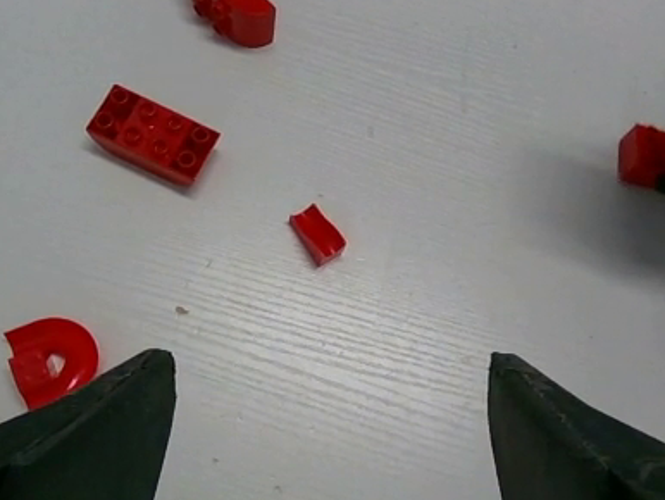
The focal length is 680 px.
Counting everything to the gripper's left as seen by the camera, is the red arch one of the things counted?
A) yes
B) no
A) yes
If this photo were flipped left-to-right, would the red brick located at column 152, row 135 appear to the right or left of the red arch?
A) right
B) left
B) left
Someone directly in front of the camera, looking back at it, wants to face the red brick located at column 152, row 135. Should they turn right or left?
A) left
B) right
B) right
